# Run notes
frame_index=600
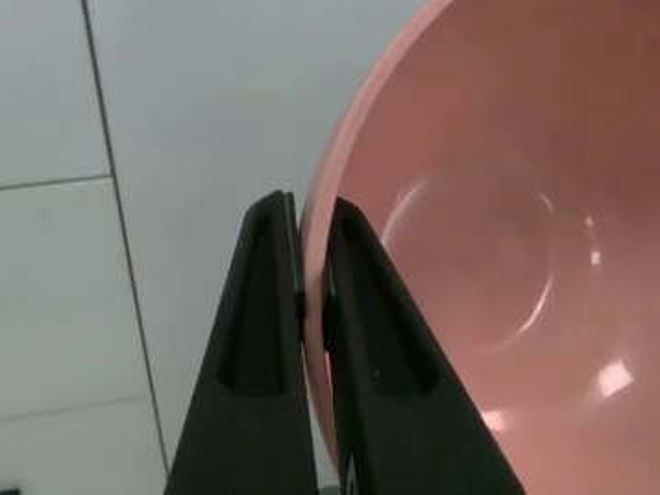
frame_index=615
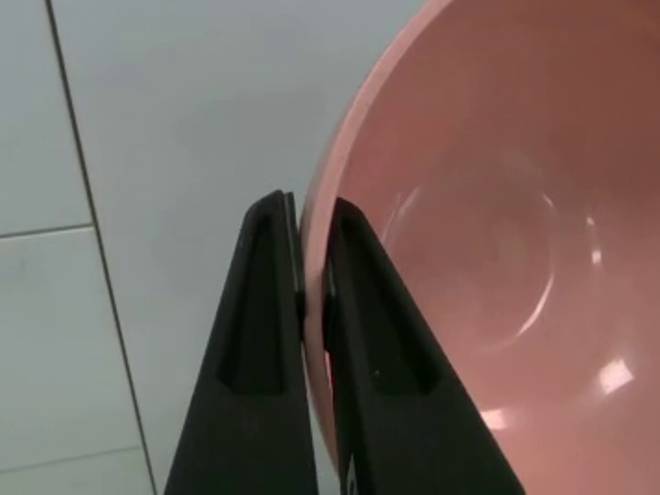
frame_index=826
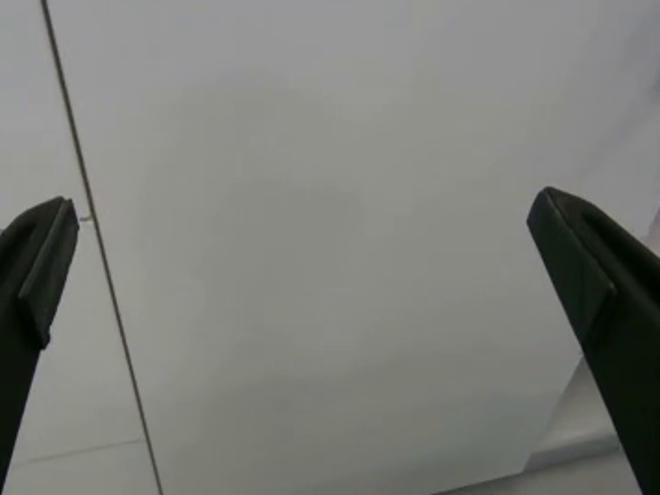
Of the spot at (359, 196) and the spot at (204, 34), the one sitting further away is the spot at (359, 196).
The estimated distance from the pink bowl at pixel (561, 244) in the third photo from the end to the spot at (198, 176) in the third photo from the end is 242 mm.
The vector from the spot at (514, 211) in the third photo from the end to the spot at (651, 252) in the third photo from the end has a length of 37 mm.
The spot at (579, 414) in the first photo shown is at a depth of 168 mm.
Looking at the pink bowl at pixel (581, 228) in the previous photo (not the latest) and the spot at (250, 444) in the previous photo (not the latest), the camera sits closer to the spot at (250, 444) in the previous photo (not the latest).
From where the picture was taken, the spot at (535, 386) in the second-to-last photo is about 173 mm away.
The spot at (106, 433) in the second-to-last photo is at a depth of 414 mm.
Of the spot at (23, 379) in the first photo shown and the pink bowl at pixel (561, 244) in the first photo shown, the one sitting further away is the spot at (23, 379) in the first photo shown.
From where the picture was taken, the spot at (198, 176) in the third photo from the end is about 365 mm away.
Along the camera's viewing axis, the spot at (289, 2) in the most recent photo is 267 mm out.
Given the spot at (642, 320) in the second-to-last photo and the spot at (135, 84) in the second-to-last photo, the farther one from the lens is the spot at (135, 84) in the second-to-last photo.
